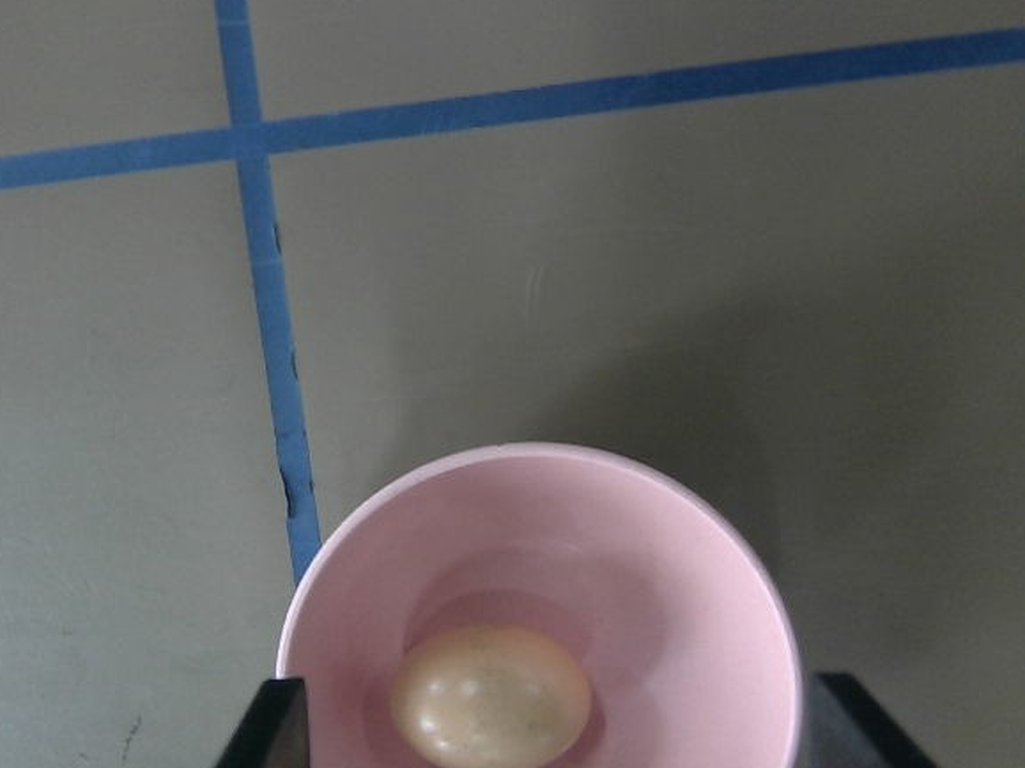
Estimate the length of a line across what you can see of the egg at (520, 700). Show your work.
Actual size ≈ 5.8 cm
Opposite edges: (392, 700), (590, 700)
Apparent size = 590 - 392 = 198 px
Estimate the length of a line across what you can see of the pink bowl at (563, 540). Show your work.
Actual size ≈ 12.9 cm
Opposite edges: (284, 633), (790, 633)
Apparent size = 790 - 284 = 506 px
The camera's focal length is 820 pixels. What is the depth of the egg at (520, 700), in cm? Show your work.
Distance from the camera = focal length * actual size / apparent size = 820 * 5.8 / 198 = 24.0 cm
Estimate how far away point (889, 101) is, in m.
0.24
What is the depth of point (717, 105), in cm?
24.4
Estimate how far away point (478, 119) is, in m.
0.25
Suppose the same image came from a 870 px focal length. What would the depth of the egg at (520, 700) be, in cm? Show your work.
Distance from the camera = focal length * actual size / apparent size = 870 * 5.8 / 198 = 25.5 cm
